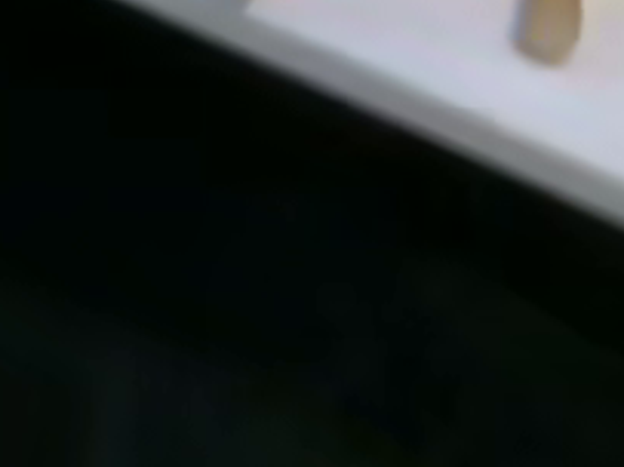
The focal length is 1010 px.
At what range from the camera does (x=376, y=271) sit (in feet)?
1.08

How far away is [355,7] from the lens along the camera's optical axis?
26.9 cm

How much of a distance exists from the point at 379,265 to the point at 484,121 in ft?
0.29

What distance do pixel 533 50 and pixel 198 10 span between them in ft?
0.30

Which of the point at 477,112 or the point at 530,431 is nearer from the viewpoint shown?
the point at 477,112

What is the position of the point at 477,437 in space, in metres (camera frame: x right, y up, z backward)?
(0.048, -0.059, -0.299)

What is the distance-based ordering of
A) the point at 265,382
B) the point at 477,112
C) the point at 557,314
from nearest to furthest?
1. the point at 477,112
2. the point at 265,382
3. the point at 557,314

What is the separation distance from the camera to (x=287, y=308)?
311 millimetres

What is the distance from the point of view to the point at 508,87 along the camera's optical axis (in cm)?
26.5

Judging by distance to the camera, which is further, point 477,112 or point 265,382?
point 265,382

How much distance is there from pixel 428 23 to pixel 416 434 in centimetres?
11.7

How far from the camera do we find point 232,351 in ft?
0.96

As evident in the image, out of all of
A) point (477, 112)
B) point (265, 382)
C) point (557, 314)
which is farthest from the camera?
point (557, 314)

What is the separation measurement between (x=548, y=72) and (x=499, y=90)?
0.02m

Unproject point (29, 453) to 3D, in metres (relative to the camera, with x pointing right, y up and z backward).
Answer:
(-0.072, -0.056, -0.259)

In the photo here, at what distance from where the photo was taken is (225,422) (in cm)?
28.0

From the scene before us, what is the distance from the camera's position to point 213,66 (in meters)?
0.37

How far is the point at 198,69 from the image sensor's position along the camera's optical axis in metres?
0.37

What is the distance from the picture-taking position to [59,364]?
10.91 inches

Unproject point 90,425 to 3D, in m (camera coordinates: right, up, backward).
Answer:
(-0.058, -0.050, -0.268)

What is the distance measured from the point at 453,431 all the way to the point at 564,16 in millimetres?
123

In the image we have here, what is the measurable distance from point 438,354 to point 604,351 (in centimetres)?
6.0
